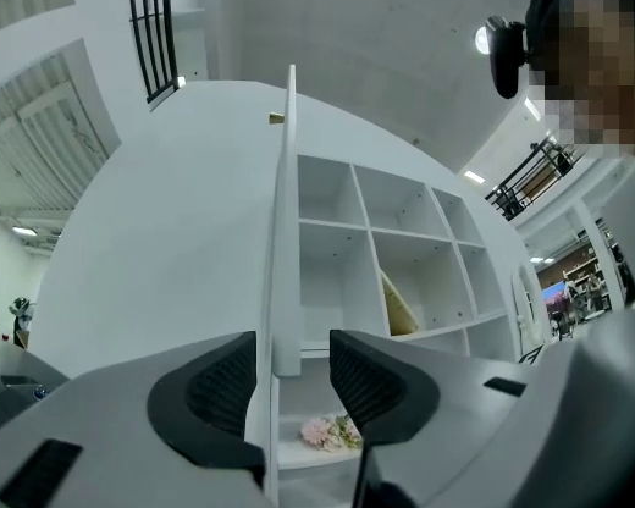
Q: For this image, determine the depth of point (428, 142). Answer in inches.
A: 170.3
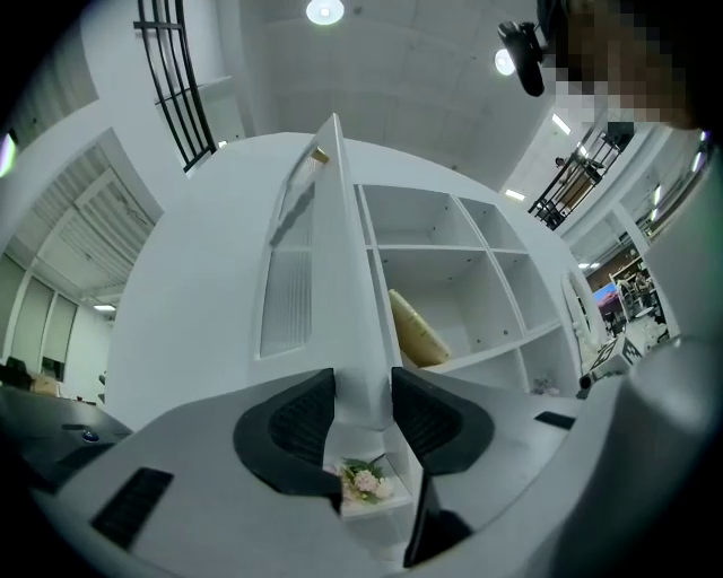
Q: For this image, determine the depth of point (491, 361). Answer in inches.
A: 23.1
